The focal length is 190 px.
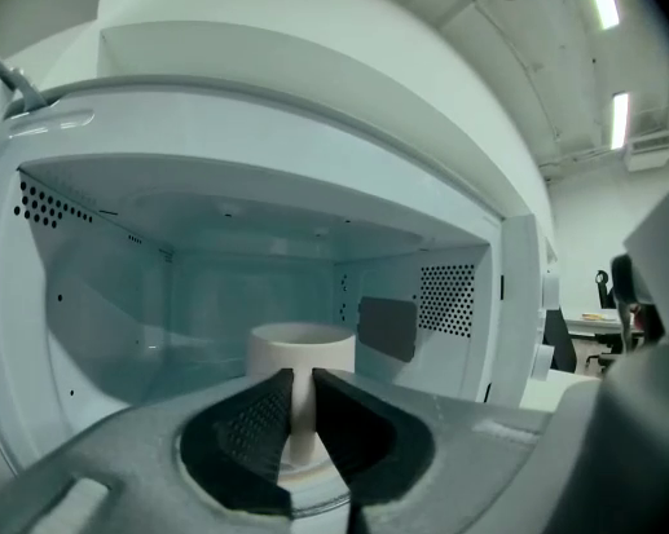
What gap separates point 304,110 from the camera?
0.213ft

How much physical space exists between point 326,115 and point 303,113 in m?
0.01

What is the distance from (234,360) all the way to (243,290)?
117 mm

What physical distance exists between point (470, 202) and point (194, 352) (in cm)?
37.7

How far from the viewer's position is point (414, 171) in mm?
95

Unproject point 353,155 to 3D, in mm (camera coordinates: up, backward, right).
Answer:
(46, -76, 9)

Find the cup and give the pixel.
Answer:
(303, 341)

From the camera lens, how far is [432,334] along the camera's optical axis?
0.610 feet

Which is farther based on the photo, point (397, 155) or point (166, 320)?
point (166, 320)

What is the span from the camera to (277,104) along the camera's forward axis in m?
0.06

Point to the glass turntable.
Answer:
(329, 489)

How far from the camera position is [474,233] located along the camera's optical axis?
128 millimetres

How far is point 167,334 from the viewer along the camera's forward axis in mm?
215

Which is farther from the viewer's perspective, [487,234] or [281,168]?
[487,234]

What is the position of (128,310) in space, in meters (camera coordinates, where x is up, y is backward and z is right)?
(-0.048, -0.144, -0.227)

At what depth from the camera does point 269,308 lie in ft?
1.01

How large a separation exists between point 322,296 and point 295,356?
0.839ft

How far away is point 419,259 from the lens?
0.21m

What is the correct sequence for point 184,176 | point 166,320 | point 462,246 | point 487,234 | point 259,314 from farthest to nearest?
point 259,314, point 166,320, point 462,246, point 487,234, point 184,176
